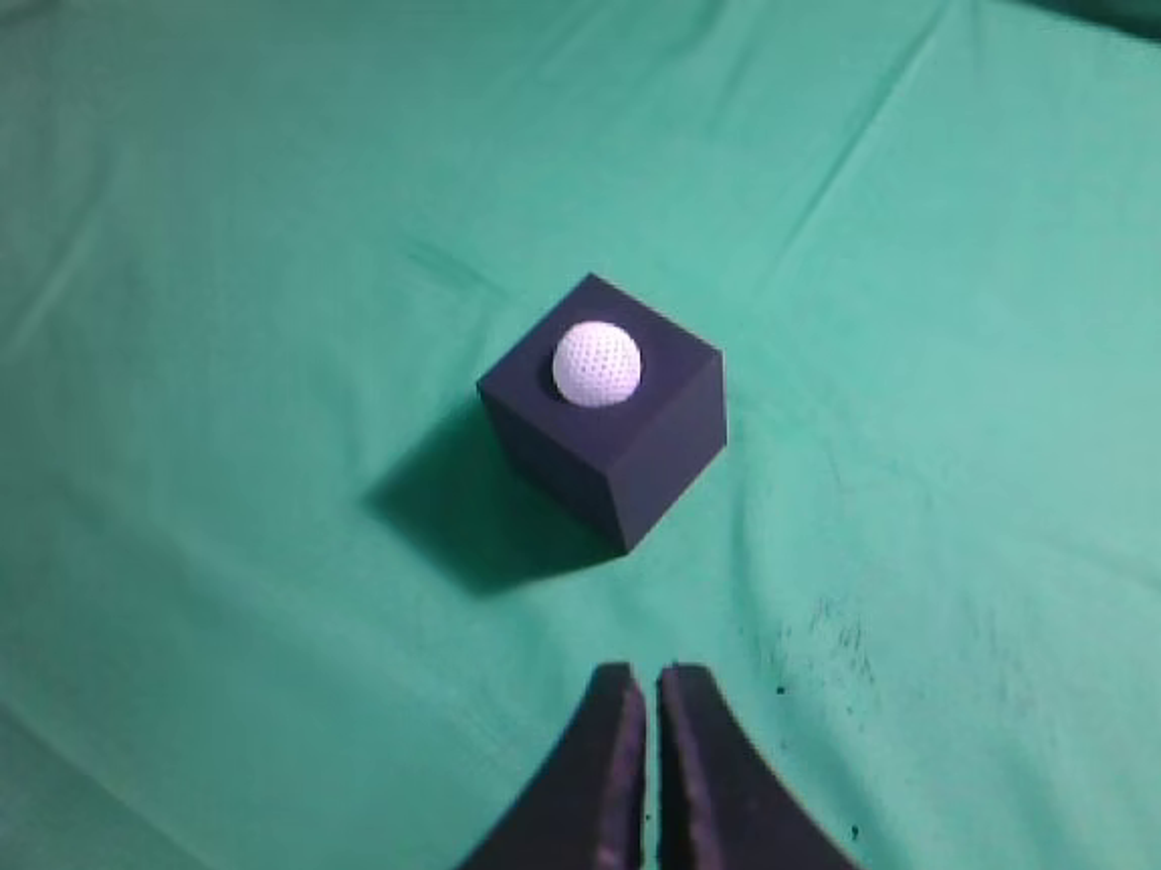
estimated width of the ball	4 centimetres.
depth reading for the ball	44 centimetres.
